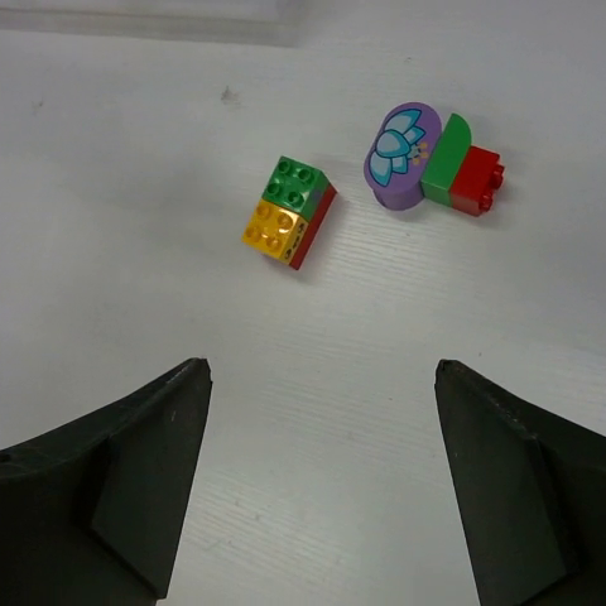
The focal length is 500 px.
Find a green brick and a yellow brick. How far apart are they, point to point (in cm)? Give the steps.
Green brick: pixel (452, 148), depth: about 30.0 cm
Yellow brick: pixel (275, 230), depth: about 32.0 cm
Offset in the image plane: about 11.8 cm
Depth offset = 32.0 - 30.0 = 2.0 cm
Total distance = sqrt(offset in the image plane^2 + depth offset^2) = sqrt(11.8^2 + 2.0^2) = 12.0 cm
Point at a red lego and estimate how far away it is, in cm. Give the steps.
Location: (480, 176)
Edge pixels: (464, 211), (491, 152)
Apparent span = sqrt((491 - 464)^2 + (211 - 152)^2) = 65 px
Physical span: about 3.9 cm
Depth = focal length * physical span / apparent span = 500 * 3.9 / 65 = 30.0 cm
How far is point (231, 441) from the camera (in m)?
0.35
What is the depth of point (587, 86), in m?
0.31
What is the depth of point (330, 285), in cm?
34.3
